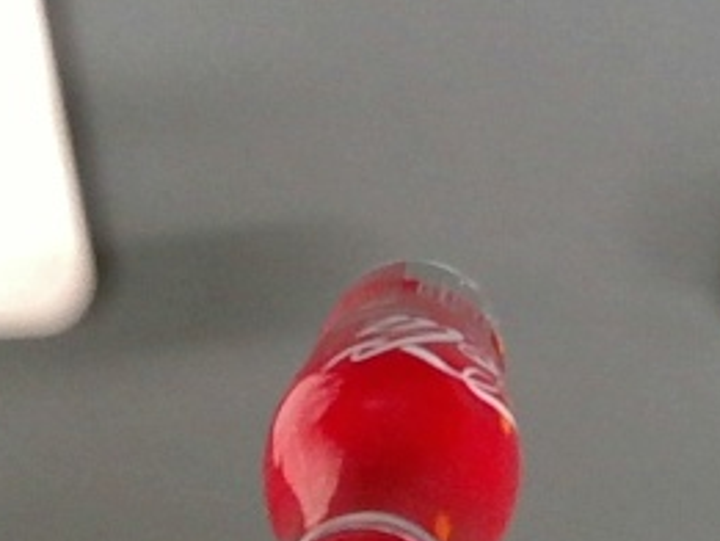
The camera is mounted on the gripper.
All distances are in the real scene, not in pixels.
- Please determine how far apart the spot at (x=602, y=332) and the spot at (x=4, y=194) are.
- 287 millimetres
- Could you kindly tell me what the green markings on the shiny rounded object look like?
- The markings are white, not green, and look like flowing script.
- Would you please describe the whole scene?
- A shiny, rounded red object with white script-like markings sits at the bottom of the view, against a plain grey surface. Part of a white object with a rounded corner shows at the left edge. The image is slightly blurry, with soft shadows on the grey.
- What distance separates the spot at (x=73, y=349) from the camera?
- 528 millimetres
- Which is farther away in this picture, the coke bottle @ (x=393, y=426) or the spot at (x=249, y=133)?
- The spot at (x=249, y=133)
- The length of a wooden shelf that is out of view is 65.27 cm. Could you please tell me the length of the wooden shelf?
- The wooden shelf is 65.27 cm long.
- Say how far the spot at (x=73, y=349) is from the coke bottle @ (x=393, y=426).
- 367 millimetres
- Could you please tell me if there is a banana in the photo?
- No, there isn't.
